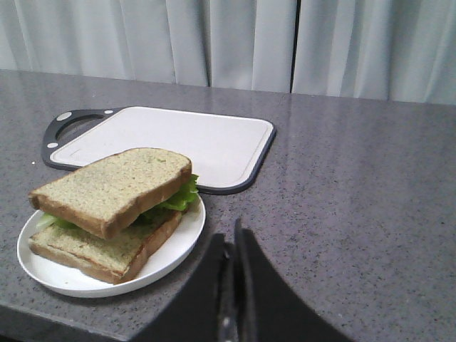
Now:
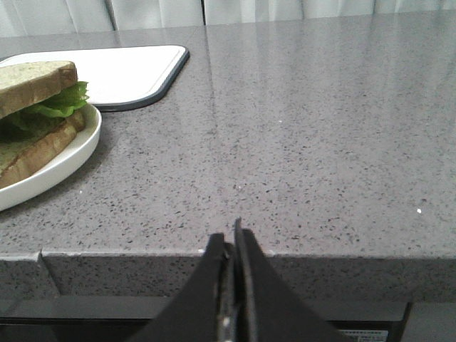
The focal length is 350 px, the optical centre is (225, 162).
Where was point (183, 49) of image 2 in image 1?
[271, 126]
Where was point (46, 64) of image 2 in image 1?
[169, 157]
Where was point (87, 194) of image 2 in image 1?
hidden
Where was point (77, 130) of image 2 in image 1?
[182, 214]
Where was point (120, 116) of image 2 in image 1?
[216, 200]
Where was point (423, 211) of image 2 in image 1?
out of view
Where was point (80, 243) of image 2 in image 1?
out of view
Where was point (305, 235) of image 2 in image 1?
out of view
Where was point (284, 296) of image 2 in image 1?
on the gripper
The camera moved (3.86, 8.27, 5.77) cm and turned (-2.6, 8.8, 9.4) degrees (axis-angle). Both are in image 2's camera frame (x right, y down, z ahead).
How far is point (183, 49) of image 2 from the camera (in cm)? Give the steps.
In image 1: (271, 126)
Lens distortion: small
With the camera's turn undone = (271, 126) rotated by (2.6, -8.8, -9.4) degrees = (210, 108)
Disparity in y = 108 − 49 = 59 px
Pixels from centre = 108 − 162 = -54 px
Depth = (focal length × move down − pixels from centre × move ahead) ÷ disparity = (350 × 8.27 − (-54) × 5.77) ÷ 59 = (2894.5 − (-311.58)) ÷ 59 = 3206.08 ÷ 59 = 54.3 cm
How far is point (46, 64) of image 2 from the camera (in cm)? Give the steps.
In image 1: (169, 157)
Lens distortion: small
With the camera's turn undone = (169, 157) rotated by (2.6, -8.8, -9.4) degrees = (111, 155)
Disparity in y = 155 − 64 = 91 px
Pixels from centre = 155 − 162 = -7 px
Depth = (focal length × move down − pixels from centre × move ahead) ÷ disparity = (350 × 8.27 − (-7) × 5.77) ÷ 91 = (2894.5 − (-40.39)) ÷ 91 = 2934.89 ÷ 91 = 32.3 cm
